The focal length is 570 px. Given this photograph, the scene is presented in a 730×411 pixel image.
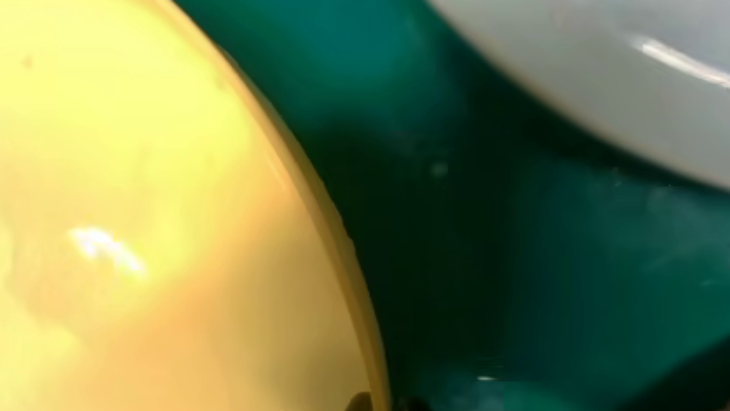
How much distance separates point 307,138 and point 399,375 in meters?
0.052

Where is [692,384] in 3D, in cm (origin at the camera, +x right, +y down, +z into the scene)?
(5.9, 3.2, 9.8)

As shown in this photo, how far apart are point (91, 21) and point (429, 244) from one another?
81 mm

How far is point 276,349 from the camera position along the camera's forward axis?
107 mm

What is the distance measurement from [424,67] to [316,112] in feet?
0.077

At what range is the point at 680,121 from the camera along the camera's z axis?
9.2 cm

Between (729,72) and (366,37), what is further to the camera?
(366,37)

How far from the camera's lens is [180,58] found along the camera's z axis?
11.1cm

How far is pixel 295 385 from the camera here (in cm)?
10.6

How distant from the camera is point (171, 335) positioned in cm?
11.6

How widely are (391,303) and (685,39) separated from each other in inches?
2.78

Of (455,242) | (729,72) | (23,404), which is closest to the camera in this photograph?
(729,72)

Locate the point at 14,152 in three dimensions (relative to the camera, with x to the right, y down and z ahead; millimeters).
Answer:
(-78, -12, 129)

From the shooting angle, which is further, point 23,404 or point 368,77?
point 23,404

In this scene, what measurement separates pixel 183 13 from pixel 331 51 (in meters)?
0.034

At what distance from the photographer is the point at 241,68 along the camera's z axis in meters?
0.117

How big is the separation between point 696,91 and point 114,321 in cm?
12.0

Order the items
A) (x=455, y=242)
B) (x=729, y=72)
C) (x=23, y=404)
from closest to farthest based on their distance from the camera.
(x=729, y=72)
(x=455, y=242)
(x=23, y=404)

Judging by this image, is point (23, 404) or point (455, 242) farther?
point (23, 404)

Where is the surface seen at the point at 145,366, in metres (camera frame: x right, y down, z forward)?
(-0.046, 0.034, 0.119)

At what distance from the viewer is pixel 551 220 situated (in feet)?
0.339

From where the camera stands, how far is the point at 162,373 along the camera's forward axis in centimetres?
11.8

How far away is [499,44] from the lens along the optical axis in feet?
0.329
